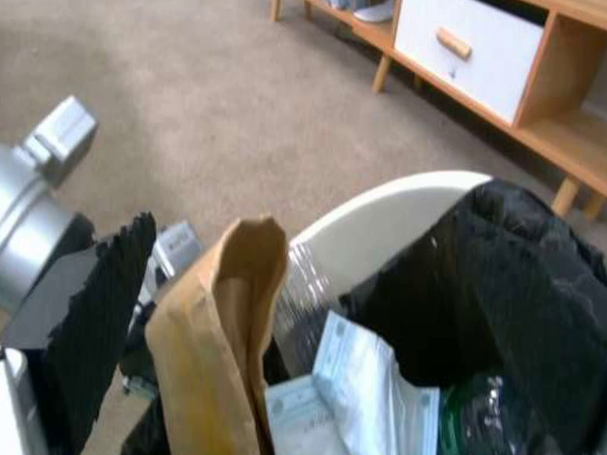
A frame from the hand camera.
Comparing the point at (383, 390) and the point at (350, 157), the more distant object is the point at (350, 157).
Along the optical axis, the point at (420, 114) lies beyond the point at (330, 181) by 12.5in.
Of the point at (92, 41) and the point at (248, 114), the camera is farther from the point at (92, 41).
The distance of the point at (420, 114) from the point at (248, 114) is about 24.3in.
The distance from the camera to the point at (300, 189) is 41.8in.
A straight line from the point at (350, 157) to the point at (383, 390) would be 38.7in long.
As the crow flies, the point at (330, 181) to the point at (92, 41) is 48.0in.
